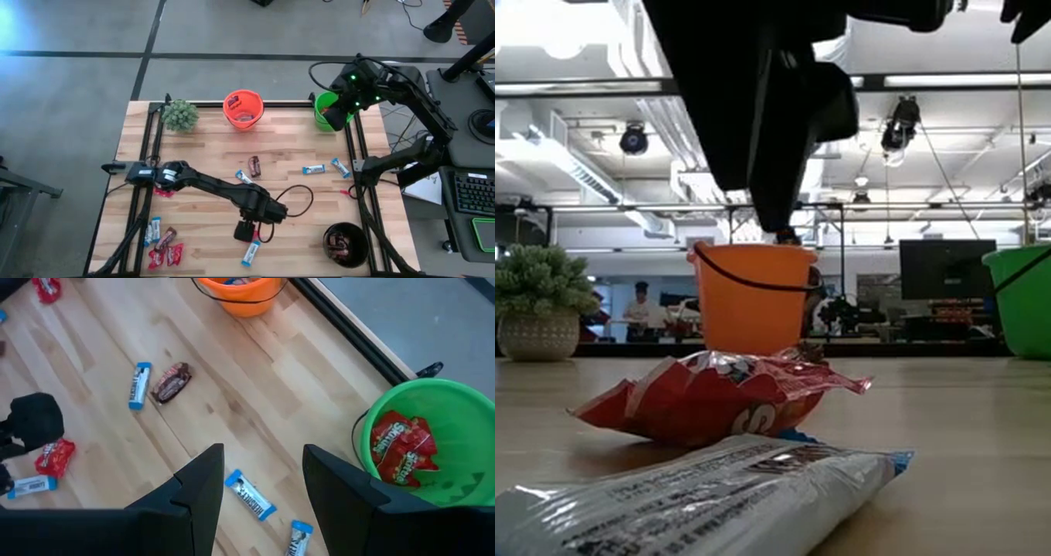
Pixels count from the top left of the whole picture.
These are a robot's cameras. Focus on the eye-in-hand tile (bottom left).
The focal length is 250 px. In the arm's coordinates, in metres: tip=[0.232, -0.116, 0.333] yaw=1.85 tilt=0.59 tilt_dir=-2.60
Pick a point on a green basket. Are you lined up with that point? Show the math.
Green basket: at (456, 401)
Going straight down, the gripper lands at: (285, 465)
Error right in the picture ≈ 0.217 m
Error up in the picture ≈ 0.079 m
Picture right, in the arm's axes = (cos(yaw), sin(yaw)) = (cos(1.85), sin(1.85)) = (-0.276, 0.961)
Picture up, in the arm's axes = (-sin(yaw), cos(yaw)) = (-0.961, -0.276)
Move = error right * picture right + error up * picture up = 0.217 * (-0.276, 0.961) + 0.079 * (-0.961, -0.276) = (-0.136, 0.187) m
Goal = tip + move = (0.232, -0.116) + (-0.136, 0.187) = (0.096, 0.071) m
Distance to move = sqrt((-0.136)^2 + 0.187^2) = 0.231 m
Lined up (within 0.02 m)? 0.231 >= 0.02, so no
